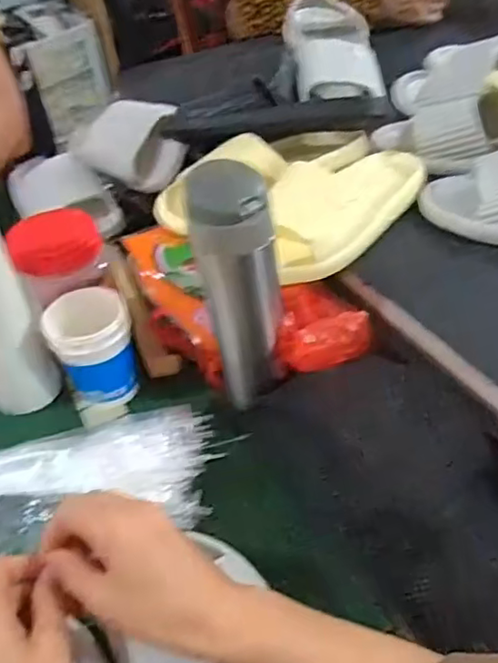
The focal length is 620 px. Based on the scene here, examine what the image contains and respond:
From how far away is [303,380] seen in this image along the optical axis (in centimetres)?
54.0

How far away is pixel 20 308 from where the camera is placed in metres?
0.575

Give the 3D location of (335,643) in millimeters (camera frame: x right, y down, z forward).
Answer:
(46, 164, 318)

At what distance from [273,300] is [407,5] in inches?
29.70

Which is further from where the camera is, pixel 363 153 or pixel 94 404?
pixel 363 153

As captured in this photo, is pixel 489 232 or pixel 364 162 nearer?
pixel 489 232

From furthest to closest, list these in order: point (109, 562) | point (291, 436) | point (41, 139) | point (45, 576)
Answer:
point (41, 139) → point (291, 436) → point (45, 576) → point (109, 562)

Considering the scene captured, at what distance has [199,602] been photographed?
1.100 ft

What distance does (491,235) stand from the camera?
0.570 metres

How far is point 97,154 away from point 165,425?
49.8 centimetres

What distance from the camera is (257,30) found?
1129 millimetres

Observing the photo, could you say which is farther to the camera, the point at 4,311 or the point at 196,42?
the point at 196,42

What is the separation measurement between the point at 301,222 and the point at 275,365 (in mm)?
129

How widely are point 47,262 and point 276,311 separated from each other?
236 mm

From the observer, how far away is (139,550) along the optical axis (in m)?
0.354

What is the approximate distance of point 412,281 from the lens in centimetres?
59.7

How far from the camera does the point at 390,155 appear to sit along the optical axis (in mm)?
665

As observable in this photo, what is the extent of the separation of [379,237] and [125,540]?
37.5 centimetres

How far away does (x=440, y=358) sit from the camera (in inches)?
19.05

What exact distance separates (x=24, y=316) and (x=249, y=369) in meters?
0.213

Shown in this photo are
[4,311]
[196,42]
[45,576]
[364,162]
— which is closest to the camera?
[45,576]

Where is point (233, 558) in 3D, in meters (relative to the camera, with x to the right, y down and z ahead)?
(-0.011, 0.164, 0.442)

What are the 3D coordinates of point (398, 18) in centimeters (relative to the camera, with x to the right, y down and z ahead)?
(25.1, -52.3, 104.4)
